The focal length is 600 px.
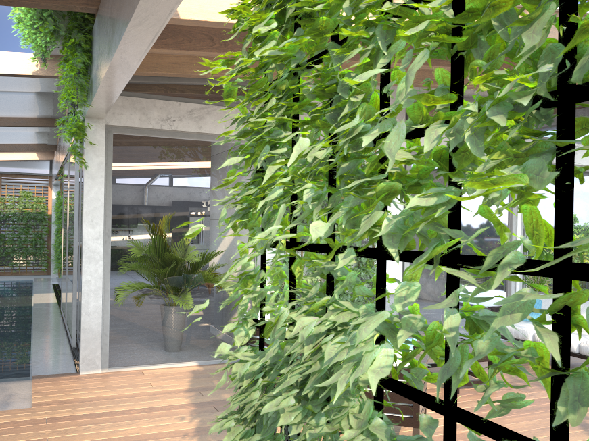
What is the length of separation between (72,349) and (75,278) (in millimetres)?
903

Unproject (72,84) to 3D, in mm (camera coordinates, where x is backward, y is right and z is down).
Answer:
(-6016, -2202, -1349)

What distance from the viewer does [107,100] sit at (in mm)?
5482

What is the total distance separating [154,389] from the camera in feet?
19.0

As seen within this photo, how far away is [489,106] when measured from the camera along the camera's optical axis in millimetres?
702

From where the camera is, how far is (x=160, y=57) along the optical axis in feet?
20.2

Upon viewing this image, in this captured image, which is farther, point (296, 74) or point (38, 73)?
point (38, 73)

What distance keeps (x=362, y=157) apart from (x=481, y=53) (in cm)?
27

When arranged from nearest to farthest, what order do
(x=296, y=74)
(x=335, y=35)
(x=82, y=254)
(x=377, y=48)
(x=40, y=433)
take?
(x=377, y=48) → (x=335, y=35) → (x=296, y=74) → (x=40, y=433) → (x=82, y=254)

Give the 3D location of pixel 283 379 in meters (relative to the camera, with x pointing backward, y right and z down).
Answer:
(-1.39, -0.03, 0.37)

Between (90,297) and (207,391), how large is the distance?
1668 millimetres

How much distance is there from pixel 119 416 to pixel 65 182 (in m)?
6.32

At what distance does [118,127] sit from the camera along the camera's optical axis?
256 inches

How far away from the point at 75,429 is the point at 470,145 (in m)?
4.66

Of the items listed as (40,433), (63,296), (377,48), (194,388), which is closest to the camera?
(377,48)

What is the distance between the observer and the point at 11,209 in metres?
18.2

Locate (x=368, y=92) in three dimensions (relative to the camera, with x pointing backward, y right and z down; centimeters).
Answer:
(-110, 14, -23)

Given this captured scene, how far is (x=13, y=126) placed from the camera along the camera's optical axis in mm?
11166

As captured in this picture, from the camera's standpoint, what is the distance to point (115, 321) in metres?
6.52

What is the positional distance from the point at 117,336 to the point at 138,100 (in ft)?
8.47

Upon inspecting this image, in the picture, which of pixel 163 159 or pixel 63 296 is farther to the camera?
pixel 63 296

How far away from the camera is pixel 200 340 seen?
689 centimetres
